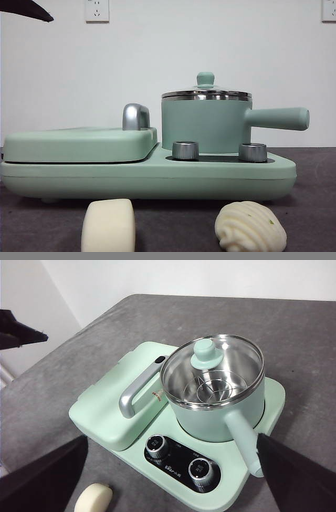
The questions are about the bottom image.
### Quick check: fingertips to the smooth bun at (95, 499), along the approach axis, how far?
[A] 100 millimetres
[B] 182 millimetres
B

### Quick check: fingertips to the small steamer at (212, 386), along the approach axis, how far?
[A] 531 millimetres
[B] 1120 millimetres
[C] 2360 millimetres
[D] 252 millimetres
D

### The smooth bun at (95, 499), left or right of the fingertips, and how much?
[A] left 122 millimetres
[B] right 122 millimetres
A

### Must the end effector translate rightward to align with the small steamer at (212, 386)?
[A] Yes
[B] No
A

